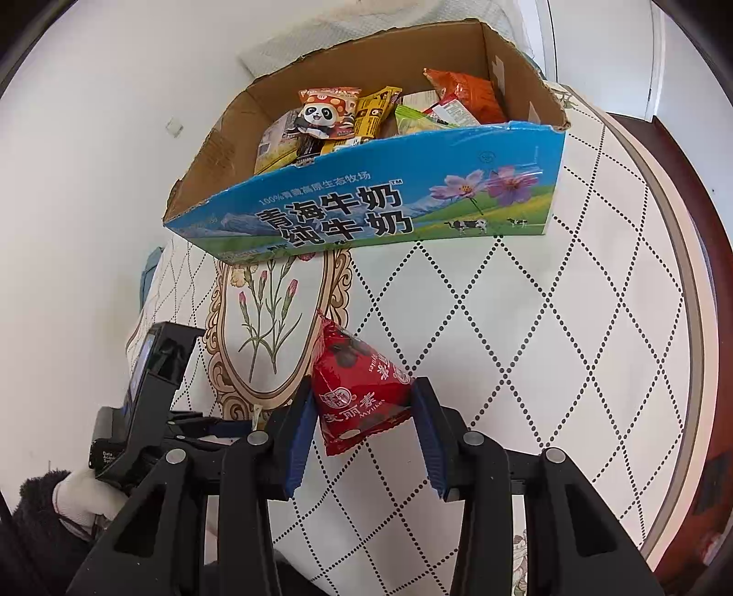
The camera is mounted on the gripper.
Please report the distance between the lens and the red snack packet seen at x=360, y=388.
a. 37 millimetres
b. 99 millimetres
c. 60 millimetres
b.
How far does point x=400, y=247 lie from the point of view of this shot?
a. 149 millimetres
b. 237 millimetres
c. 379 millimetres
b.
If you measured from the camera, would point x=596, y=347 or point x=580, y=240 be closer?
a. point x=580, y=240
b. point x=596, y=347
b.
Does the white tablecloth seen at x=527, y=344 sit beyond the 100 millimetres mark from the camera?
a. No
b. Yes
b.
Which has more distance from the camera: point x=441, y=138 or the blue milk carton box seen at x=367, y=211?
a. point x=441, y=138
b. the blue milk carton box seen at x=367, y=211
b.
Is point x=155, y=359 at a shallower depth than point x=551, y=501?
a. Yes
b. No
b.
